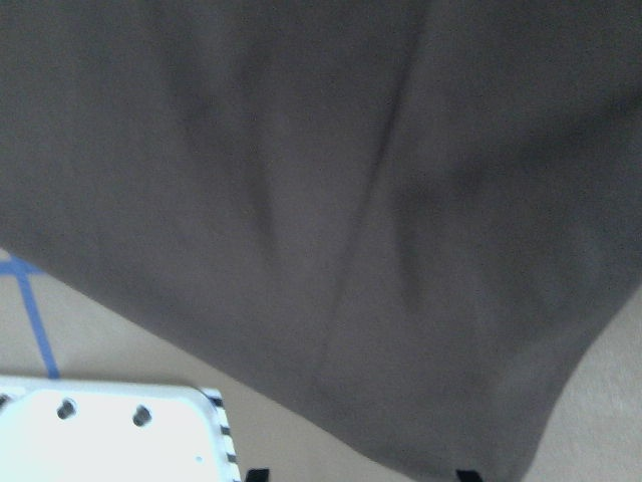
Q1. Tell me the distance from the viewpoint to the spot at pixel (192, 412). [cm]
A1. The camera is 27.4 centimeters from the spot at pixel (192, 412).

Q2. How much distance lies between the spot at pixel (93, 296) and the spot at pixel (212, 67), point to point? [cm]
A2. About 15.5 centimeters.

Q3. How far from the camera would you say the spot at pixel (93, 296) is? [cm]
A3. Its depth is about 27.6 centimeters.

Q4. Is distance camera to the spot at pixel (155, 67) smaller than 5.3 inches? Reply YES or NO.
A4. NO

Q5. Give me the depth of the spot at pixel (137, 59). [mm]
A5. 220 millimeters or so.

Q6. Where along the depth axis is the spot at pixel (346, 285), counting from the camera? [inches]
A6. 8.9 inches from the camera.

